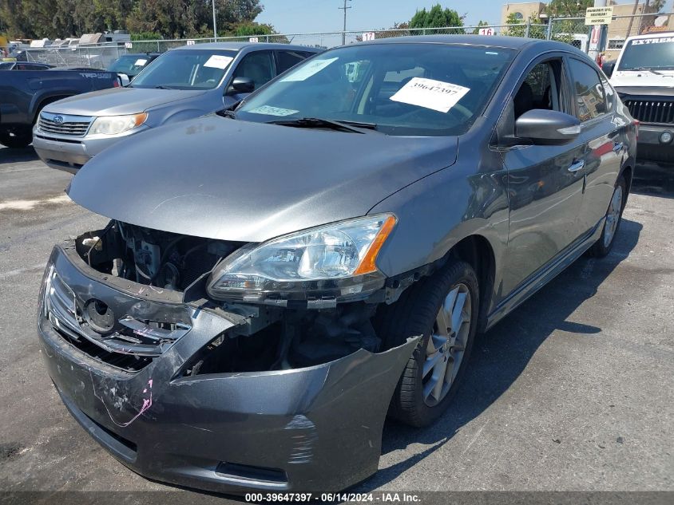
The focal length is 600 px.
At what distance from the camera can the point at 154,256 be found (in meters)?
2.47

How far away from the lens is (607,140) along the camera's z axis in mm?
4330

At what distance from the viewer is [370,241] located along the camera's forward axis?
213 cm

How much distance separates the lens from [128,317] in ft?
7.10

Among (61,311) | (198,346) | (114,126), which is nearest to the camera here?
(198,346)

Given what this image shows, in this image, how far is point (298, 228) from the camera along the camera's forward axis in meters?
2.11

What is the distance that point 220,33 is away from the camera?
51681 mm

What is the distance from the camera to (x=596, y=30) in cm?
1518

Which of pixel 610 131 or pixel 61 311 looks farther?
pixel 610 131

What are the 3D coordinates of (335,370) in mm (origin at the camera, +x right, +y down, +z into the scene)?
(-7, 394, 1994)

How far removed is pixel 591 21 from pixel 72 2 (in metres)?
62.5

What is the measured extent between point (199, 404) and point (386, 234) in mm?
873

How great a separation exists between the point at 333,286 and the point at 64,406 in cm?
170

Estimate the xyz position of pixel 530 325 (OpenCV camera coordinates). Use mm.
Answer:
(1285, 482, 3968)

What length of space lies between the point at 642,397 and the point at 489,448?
3.45 ft

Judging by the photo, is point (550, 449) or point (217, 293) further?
point (550, 449)

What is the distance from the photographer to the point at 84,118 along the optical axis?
6959 millimetres

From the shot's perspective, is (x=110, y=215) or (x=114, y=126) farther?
(x=114, y=126)

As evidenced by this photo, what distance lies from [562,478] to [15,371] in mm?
2814

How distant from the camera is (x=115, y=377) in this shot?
212cm

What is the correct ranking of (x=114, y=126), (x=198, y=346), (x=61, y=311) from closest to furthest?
(x=198, y=346)
(x=61, y=311)
(x=114, y=126)

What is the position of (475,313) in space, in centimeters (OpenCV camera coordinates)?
(68, 30, 294)

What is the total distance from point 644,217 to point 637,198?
108cm
